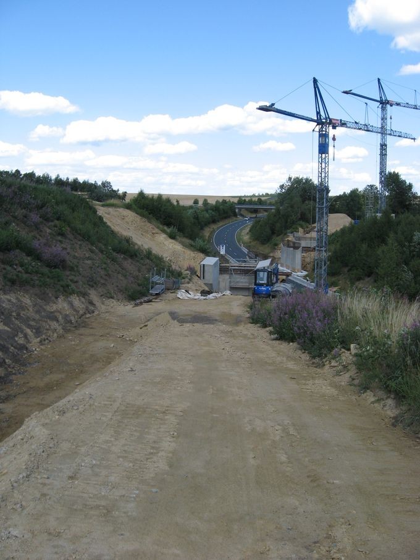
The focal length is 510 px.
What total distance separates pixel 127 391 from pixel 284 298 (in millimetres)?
7583

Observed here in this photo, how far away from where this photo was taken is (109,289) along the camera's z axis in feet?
86.3

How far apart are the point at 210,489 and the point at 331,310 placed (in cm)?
816

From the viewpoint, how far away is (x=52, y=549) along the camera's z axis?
4.24 m

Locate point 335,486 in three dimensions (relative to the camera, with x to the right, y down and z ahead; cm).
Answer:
(136, 224, 548)

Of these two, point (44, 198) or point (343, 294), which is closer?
point (343, 294)

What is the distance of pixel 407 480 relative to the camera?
18.6ft

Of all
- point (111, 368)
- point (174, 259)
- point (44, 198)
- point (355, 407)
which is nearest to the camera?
point (355, 407)

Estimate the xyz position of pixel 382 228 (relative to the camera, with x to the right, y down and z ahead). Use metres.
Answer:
(16.93, -5.05, 49.97)

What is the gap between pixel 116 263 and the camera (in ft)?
99.6

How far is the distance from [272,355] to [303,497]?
7.58m

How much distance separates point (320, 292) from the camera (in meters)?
14.9

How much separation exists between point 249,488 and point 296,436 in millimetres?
1804

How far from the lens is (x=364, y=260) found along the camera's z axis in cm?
4659

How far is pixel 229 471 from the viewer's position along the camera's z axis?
5867 mm

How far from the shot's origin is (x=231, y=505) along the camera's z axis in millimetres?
5074

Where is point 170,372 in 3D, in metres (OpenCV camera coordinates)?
(-0.85, 1.97, 10.80)

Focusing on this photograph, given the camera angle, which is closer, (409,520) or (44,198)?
(409,520)

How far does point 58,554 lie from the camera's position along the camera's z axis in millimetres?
4172

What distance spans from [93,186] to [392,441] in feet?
210

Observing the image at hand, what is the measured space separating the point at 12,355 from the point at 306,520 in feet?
38.3

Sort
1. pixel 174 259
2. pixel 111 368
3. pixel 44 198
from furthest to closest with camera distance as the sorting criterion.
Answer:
pixel 174 259
pixel 44 198
pixel 111 368
